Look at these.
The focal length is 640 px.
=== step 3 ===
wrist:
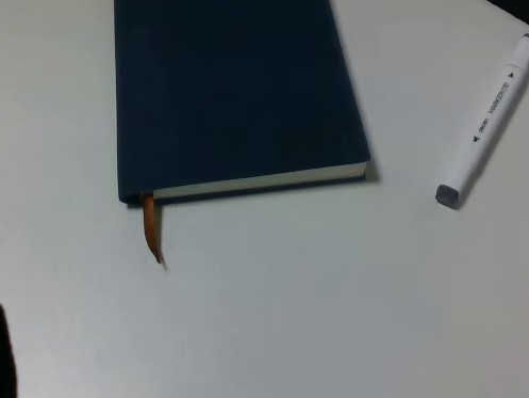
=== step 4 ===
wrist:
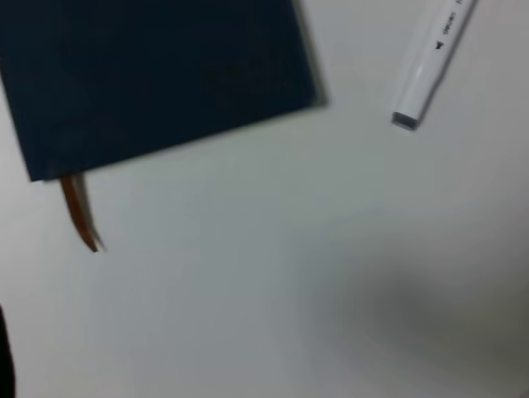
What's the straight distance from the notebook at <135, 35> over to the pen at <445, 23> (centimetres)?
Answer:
16.8 centimeters
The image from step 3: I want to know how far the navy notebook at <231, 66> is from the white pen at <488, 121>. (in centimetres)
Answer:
17.3 centimeters
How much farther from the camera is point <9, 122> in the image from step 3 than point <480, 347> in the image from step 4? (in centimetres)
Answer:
7.4 centimeters
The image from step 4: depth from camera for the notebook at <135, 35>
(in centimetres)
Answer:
33.0 centimeters
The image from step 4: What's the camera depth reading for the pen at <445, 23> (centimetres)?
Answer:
35.7 centimeters
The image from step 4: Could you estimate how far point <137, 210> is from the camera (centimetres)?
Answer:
35.0 centimeters
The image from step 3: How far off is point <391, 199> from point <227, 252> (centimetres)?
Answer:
10.8 centimeters
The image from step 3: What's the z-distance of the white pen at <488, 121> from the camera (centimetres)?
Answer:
42.3 centimeters
